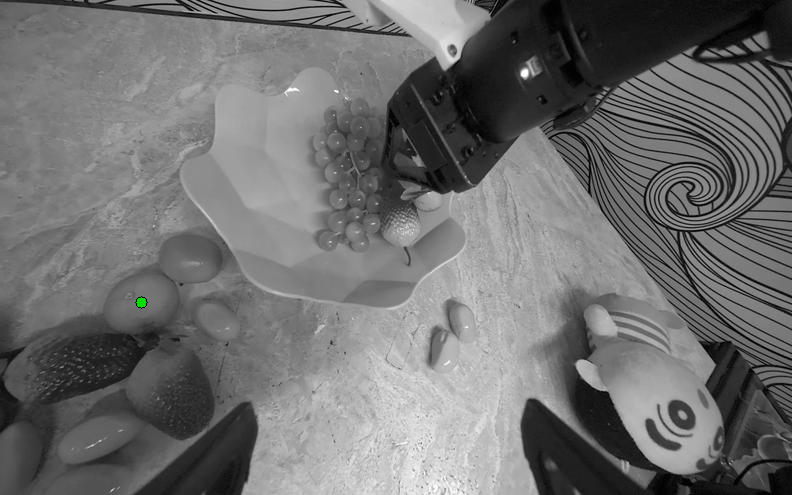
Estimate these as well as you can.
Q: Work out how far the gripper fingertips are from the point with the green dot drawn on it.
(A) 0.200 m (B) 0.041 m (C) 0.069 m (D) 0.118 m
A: A
